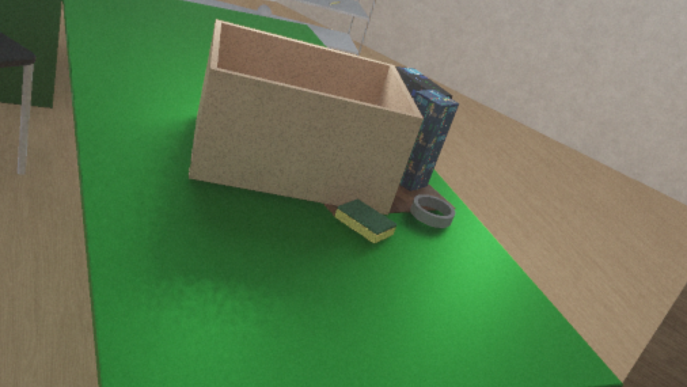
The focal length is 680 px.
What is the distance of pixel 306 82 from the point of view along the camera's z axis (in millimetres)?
1527

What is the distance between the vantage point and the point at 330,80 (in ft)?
5.027

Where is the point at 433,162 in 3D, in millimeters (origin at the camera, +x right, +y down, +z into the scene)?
(205, -71, 1521)

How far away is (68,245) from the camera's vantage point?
2.281 metres

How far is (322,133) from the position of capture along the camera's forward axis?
1276 mm

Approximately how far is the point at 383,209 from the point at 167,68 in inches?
28.47

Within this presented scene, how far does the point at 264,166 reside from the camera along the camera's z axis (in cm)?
129.6

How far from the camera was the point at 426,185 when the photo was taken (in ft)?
5.107

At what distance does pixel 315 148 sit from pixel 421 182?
337 millimetres

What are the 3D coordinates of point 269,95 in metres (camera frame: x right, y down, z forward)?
(-0.131, -0.175, 1.227)

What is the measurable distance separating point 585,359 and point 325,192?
574mm

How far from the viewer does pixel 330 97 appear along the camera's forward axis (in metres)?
1.242

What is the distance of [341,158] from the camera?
1307 millimetres

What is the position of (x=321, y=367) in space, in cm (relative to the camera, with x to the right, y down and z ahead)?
(-3.1, 24.2, 94.3)

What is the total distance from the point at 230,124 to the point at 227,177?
10.9cm

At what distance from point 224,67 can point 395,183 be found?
1.514 ft

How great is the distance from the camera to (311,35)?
238.2 cm

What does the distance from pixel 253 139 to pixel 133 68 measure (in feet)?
1.869
